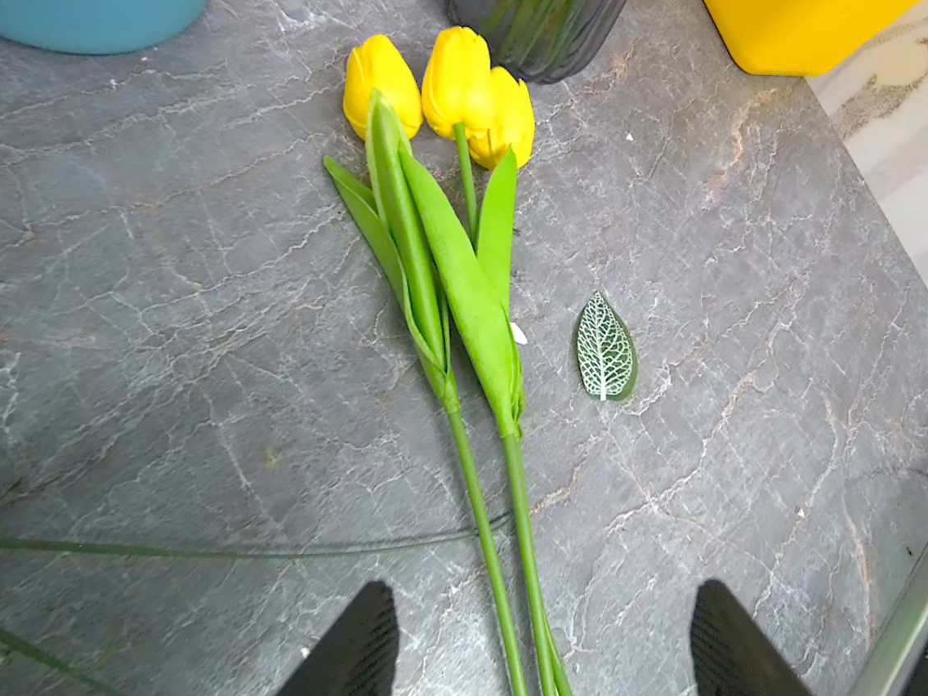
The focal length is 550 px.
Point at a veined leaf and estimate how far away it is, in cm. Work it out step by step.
Pixel: (603, 344)
Opposite edges: (594, 295), (615, 400)
Span in the image = √((615 − 594)² + (400 − 295)²) = 107 px
Actual span ≈ 5.2 cm
Distance from the camera = focal length × actual span ÷ span in the image = 550 × 5.2 ÷ 107 = 26.7 cm
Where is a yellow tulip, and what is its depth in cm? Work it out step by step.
Pixel: (374, 72)
Opposite edges: (345, 89), (416, 84)
Span in the image = √((416 − 345)² + (89 − 84)²) = 71 px
Actual span ≈ 2.9 cm
Distance from the camera = focal length × actual span ÷ span in the image = 550 × 2.9 ÷ 71 = 22.5 cm
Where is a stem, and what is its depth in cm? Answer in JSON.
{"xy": [456, 419], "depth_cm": 21.4}
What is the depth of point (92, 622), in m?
0.151
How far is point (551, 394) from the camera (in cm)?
25.3
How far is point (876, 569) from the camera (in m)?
0.323
